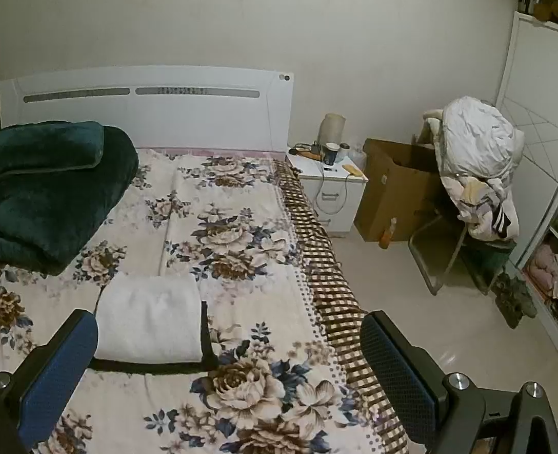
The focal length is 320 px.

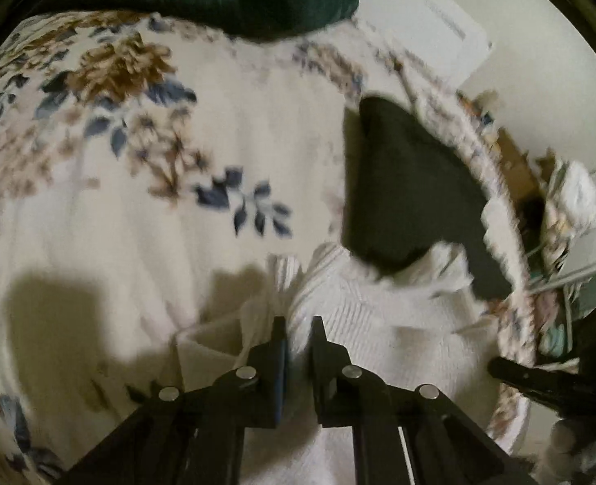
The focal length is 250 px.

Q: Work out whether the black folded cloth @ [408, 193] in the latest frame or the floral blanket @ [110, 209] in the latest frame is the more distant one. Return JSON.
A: {"answer": "black folded cloth"}
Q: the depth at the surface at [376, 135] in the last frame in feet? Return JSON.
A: {"answer_ft": 0.9}
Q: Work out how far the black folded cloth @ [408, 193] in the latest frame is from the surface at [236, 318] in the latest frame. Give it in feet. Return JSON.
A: {"answer_ft": 0.7}
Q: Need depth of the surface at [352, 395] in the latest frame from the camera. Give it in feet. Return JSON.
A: {"answer_ft": 0.2}
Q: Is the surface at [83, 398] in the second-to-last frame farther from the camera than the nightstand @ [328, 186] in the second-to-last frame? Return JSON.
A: {"answer": false}
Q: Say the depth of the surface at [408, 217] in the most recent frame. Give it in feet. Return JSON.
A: {"answer_ft": 0.8}
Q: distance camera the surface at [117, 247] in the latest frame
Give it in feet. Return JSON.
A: {"answer_ft": 0.5}
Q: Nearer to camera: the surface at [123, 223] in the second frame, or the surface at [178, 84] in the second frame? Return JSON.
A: {"answer": "surface at [123, 223] in the second frame"}
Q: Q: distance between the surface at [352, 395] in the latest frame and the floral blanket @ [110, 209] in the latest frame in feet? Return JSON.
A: {"answer_ft": 0.6}
